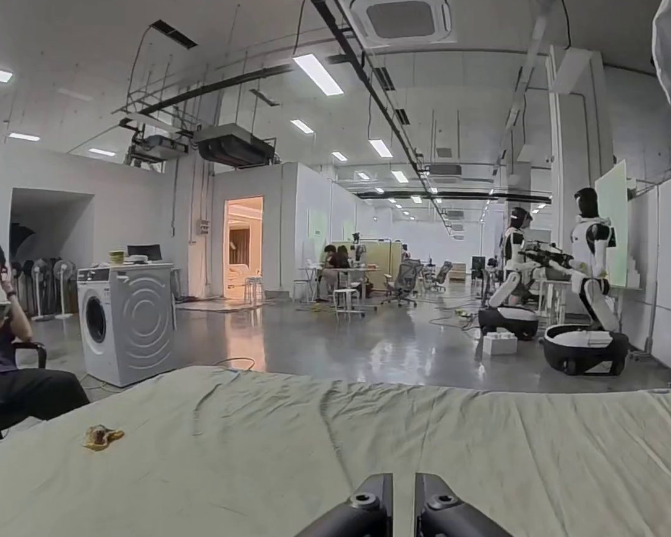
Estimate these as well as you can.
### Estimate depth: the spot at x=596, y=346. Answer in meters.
Approx. 2.141 meters

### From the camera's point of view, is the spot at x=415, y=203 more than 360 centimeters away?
Yep

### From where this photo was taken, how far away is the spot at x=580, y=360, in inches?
Approx. 86.5 inches

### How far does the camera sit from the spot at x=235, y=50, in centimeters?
Approx. 533.8 centimeters

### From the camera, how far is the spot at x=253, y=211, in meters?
Approx. 7.833 meters

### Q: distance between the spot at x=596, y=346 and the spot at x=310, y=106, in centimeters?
Approx. 716.8 centimeters

